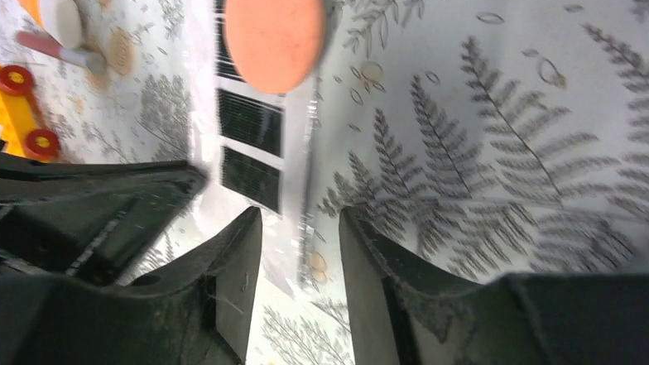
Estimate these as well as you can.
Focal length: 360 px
> Please estimate the fingertips' distance from the toy car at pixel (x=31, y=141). [centimetres] Answer in a sentence.
It measures 30.1 cm.
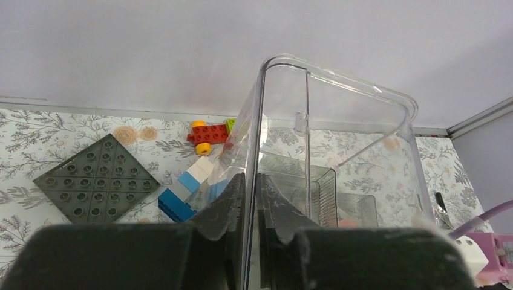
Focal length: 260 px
> Please estimate the fingertips' distance from the studded grey baseplate. [centimetres] Answer in a sentence.
It measures 36.4 cm.
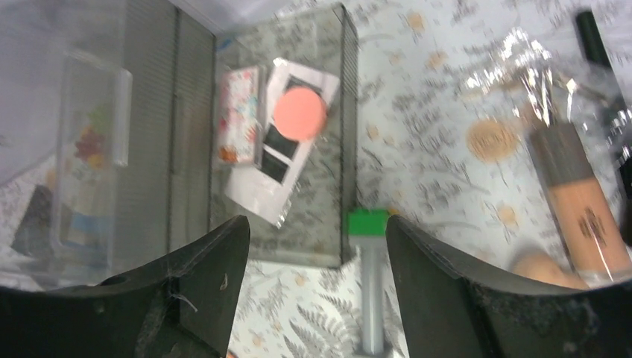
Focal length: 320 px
> Please estimate the fingertips' distance from the green cap. [centimetres] Answer in a sentence.
It measures 14.4 cm.
